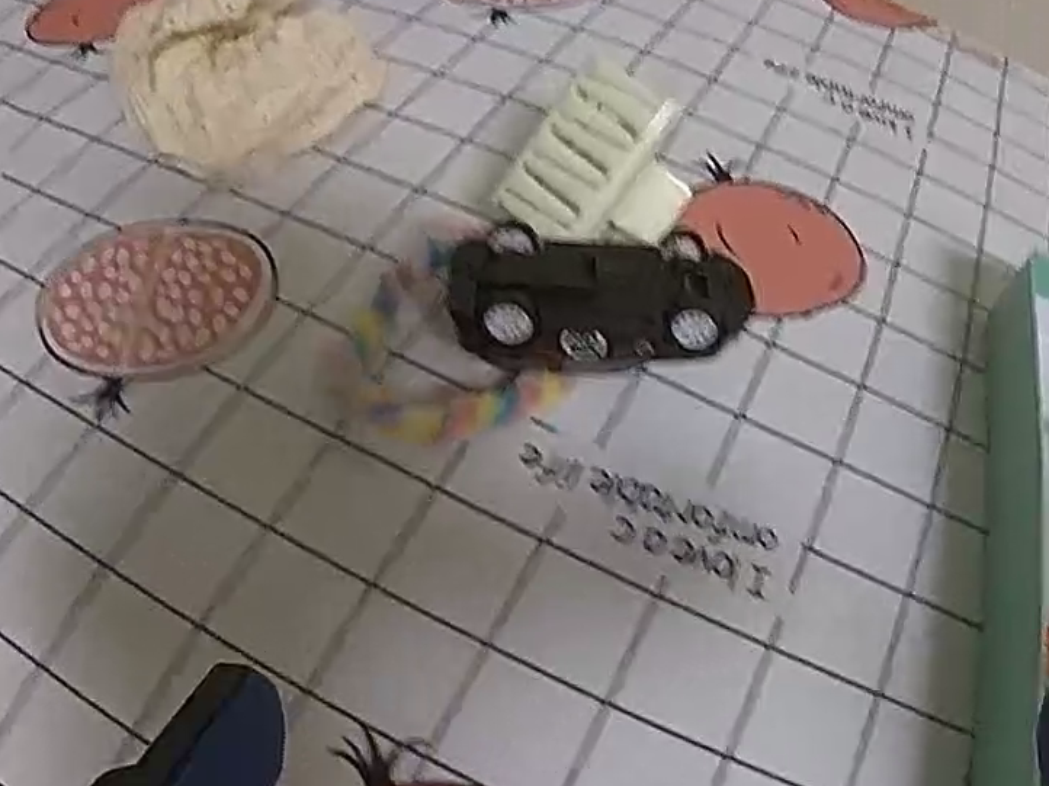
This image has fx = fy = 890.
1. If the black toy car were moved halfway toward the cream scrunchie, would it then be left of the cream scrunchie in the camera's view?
no
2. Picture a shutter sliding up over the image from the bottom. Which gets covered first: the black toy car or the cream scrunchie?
the black toy car
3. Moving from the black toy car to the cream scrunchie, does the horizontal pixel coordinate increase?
no
